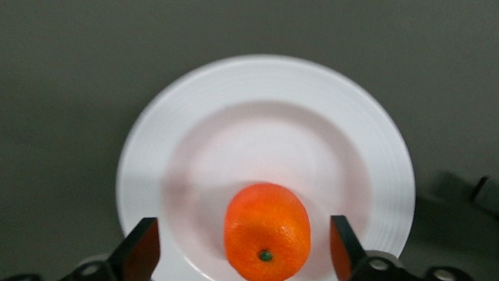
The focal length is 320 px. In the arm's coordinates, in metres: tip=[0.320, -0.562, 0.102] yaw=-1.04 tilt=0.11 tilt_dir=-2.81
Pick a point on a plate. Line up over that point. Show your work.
Plate: pixel (242, 121)
Where the gripper would land: (255, 174)
Gap right in the image ≈ -0.009 m
Gap up in the image ≈ 0.045 m
Image right, in the arm's axes = (cos(yaw), sin(yaw)) = (cos(-1.04), sin(-1.04)) = (0.506, -0.862)
Image up, in the arm's axes = (-sin(yaw), cos(yaw)) = (0.862, 0.506)
Move = gap right × image right + gap up × image up = -0.009 × (0.506, -0.862) + 0.045 × (0.862, 0.506) = (0.034, 0.031) m
Goal = tip + move = (0.320, -0.562) + (0.034, 0.031) = (0.354, -0.531) m
Length of the move = √(0.034² + 0.031²) = 0.046 m
Lined up before the move (within 0.02 m)? 0.046 ≥ 0.02, so no
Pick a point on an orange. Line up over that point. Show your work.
Orange: pixel (266, 227)
Where the gripper would land: (255, 174)
Gap right in the image ≈ 0.009 m
Gap up in the image ≈ -0.016 m
Image right, in the arm's axes = (cos(yaw), sin(yaw)) = (cos(-1.04), sin(-1.04)) = (0.506, -0.862)
Image up, in the arm's axes = (-sin(yaw), cos(yaw)) = (0.862, 0.506)
Move = gap right × image right + gap up × image up = 0.009 × (0.506, -0.862) + (-0.016) × (0.862, 0.506) = (-0.009, -0.016) m
Goal = tip + move = (0.320, -0.562) + (-0.009, -0.016) = (0.311, -0.578) m
Length of the move = √((-0.009)² + (-0.016)²) = 0.018 m
Lined up before the move (within 0.02 m)? 0.018 < 0.02, so yes
